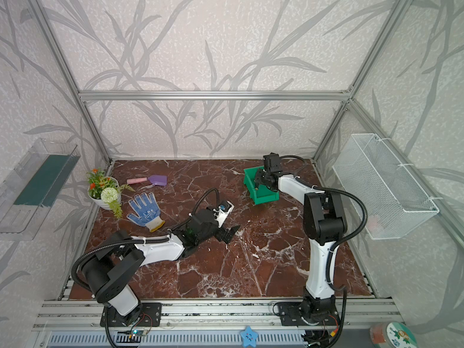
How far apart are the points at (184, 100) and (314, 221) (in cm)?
74.7
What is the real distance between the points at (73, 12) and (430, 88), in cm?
116.4
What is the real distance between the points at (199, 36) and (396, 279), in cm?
112.4
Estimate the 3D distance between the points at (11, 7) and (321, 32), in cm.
102.0
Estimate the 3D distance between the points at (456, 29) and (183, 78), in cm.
83.8
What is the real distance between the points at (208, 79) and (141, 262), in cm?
77.8
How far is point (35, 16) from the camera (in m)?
0.72
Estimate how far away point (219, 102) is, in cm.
101.8
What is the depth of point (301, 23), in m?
0.78
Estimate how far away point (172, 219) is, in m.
0.99
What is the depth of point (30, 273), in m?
0.73
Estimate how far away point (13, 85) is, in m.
0.66
